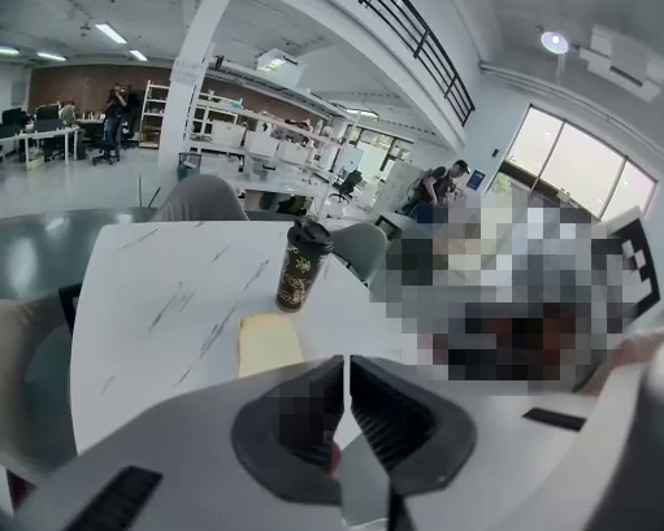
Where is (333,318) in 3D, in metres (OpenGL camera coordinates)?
(0.002, -0.125, -0.450)

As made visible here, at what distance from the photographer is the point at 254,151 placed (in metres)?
1.894

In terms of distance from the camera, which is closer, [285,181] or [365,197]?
[285,181]

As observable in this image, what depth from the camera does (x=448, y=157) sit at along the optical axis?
368.5 cm

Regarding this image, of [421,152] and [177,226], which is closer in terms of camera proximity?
[177,226]

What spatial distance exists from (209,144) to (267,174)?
2.600 feet

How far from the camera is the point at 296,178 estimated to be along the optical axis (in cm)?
295.0

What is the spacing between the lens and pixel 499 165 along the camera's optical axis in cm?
303.2

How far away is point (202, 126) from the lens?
1744mm

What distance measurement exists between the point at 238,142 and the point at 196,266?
2077mm

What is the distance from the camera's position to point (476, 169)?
133.04 inches

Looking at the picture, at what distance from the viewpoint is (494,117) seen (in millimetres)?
2767

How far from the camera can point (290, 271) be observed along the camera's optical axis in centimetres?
35.7

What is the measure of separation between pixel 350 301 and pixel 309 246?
251 millimetres

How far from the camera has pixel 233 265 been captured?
464 mm

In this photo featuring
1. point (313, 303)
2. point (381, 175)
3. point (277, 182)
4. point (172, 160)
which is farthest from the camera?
point (381, 175)

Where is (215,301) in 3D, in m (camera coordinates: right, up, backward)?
(-0.235, -0.074, -0.364)

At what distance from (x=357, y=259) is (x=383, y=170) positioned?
456.4 centimetres

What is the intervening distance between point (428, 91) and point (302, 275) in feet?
11.929

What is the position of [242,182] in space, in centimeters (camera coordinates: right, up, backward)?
(-110.9, 101.1, -219.0)

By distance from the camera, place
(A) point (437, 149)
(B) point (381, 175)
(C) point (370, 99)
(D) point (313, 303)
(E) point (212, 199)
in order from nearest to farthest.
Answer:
1. (D) point (313, 303)
2. (E) point (212, 199)
3. (C) point (370, 99)
4. (A) point (437, 149)
5. (B) point (381, 175)

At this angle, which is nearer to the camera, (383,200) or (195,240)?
(195,240)

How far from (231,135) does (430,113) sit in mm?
3129
